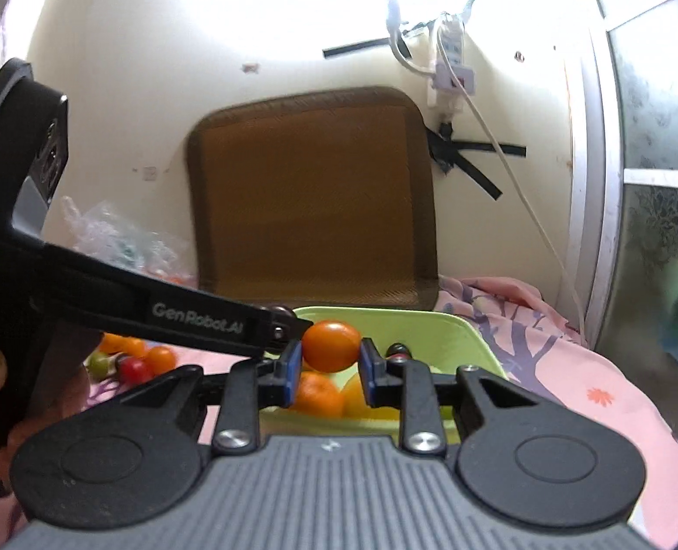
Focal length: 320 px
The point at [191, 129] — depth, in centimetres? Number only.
48
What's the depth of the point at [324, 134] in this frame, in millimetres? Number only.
446
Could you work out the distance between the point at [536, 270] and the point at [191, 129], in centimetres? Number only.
64
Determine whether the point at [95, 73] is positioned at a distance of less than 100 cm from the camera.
Yes
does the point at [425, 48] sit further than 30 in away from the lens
No
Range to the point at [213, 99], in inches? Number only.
18
